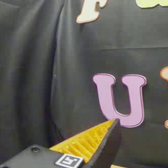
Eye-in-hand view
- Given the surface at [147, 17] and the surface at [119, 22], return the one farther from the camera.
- the surface at [119, 22]
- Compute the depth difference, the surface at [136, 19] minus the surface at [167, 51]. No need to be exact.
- 10 cm
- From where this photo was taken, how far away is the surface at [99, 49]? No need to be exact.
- 83 cm
